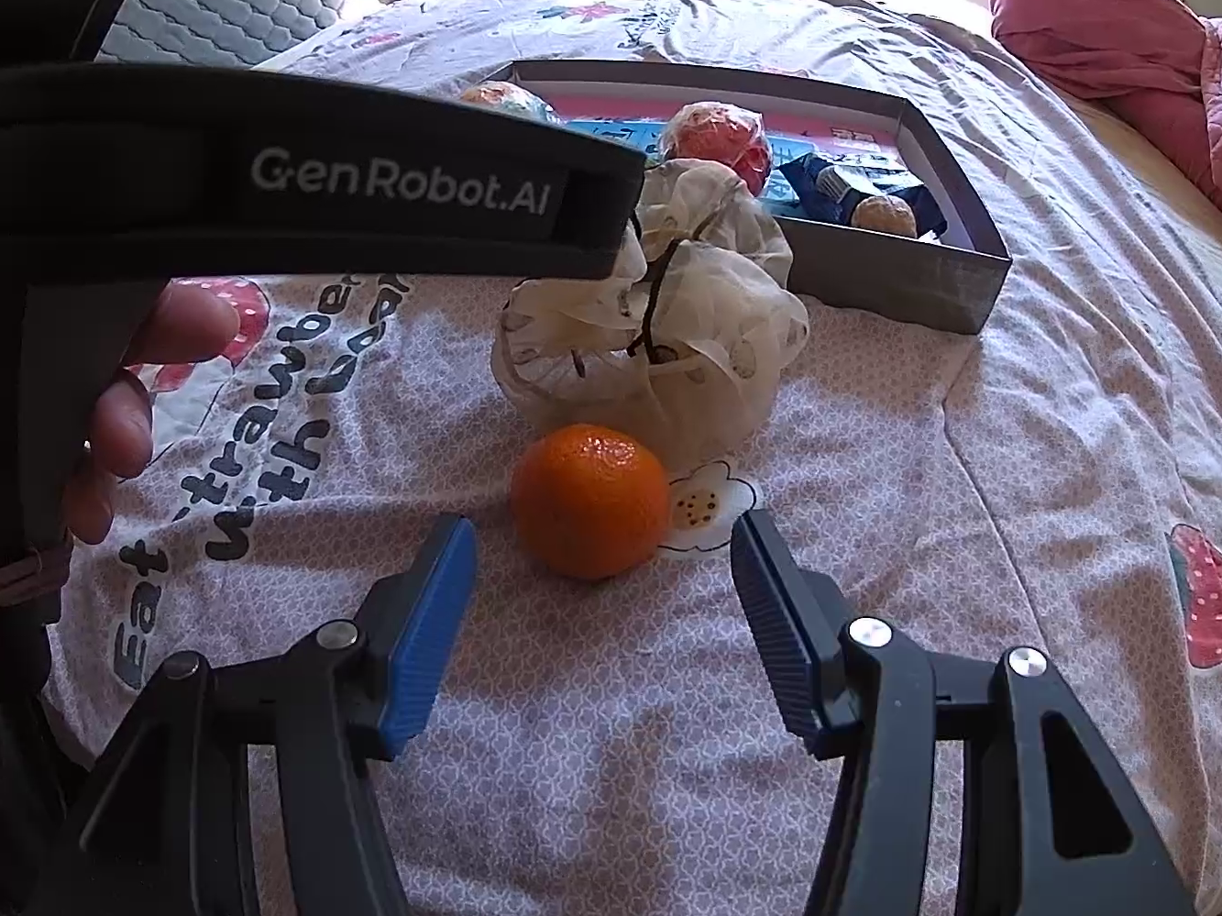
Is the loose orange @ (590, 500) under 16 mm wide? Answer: no
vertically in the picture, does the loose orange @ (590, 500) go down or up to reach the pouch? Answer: up
